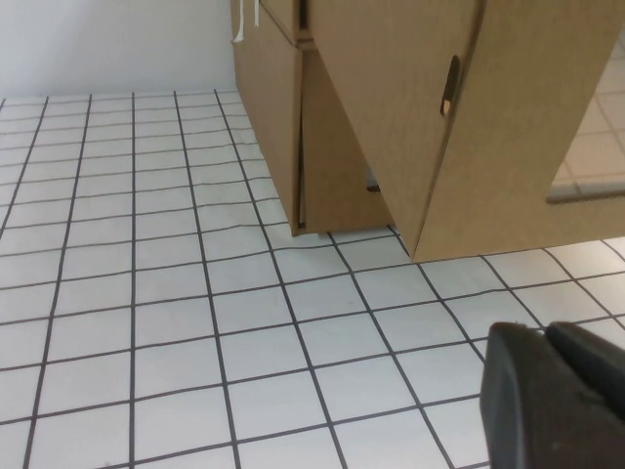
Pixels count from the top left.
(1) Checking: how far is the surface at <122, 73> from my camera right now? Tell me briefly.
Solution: Maybe 685 mm.
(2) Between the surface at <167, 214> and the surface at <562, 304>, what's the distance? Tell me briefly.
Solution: approx 290 mm
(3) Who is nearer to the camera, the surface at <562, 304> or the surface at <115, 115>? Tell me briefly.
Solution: The surface at <562, 304>, it seems.
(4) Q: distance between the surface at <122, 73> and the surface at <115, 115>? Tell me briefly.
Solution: Close to 77 mm.
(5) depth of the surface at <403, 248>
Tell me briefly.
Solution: Roughly 428 mm from the viewpoint.
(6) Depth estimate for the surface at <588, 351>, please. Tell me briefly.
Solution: It's 101 mm away.
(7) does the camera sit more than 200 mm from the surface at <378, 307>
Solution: yes
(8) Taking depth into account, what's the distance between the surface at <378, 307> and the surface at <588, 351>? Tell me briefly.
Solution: Looks like 272 mm.
